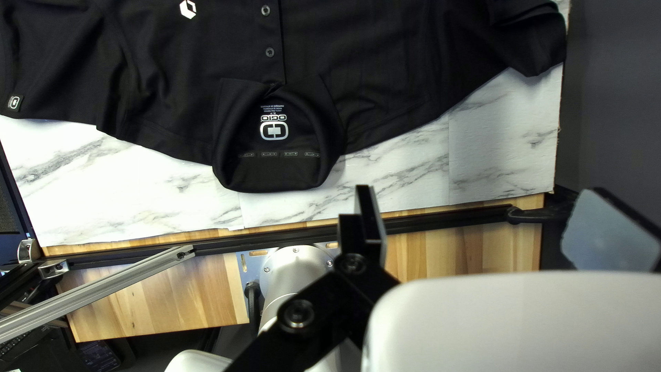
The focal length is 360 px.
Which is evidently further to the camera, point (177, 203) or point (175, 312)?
point (175, 312)

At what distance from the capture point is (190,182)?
1.695 ft

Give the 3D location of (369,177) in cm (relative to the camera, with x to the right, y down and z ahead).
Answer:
(6.6, -1.4, 52.4)

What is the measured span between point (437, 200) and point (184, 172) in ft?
1.202

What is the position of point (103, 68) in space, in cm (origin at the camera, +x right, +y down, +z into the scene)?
(-28.0, -15.2, 46.5)

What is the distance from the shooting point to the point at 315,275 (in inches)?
18.52

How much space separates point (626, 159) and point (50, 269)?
2.655ft

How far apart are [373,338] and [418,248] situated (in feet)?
1.683

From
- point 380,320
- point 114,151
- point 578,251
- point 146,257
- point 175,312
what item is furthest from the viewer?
point 175,312

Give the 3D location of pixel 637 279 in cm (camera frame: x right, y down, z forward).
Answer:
(6.5, 1.9, 7.5)

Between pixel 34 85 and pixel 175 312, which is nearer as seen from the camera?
pixel 34 85

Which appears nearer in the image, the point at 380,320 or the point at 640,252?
the point at 380,320

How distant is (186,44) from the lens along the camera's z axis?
18.11 inches

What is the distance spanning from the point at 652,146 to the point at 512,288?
0.522 metres

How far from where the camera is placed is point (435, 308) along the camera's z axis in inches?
2.75

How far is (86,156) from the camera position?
50.1 cm

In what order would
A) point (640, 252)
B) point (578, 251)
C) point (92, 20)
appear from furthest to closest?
1. point (92, 20)
2. point (578, 251)
3. point (640, 252)

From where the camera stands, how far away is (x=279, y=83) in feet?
1.548

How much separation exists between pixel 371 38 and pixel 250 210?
288 mm

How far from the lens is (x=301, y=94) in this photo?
0.476 m

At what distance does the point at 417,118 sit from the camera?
498mm

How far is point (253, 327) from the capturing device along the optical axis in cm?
57.0

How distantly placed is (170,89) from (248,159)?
0.134 meters
